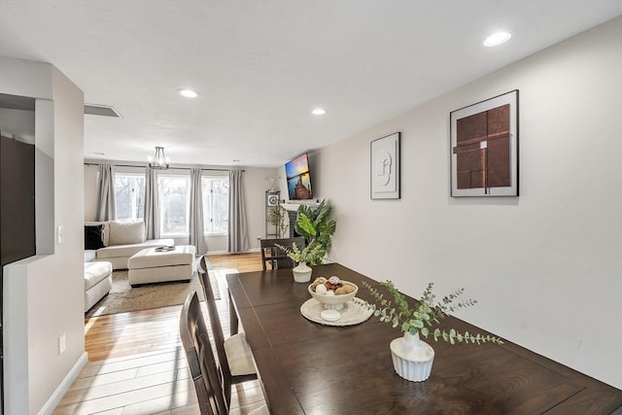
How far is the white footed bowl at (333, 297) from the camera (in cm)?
143.4
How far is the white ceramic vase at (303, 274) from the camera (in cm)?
202.5
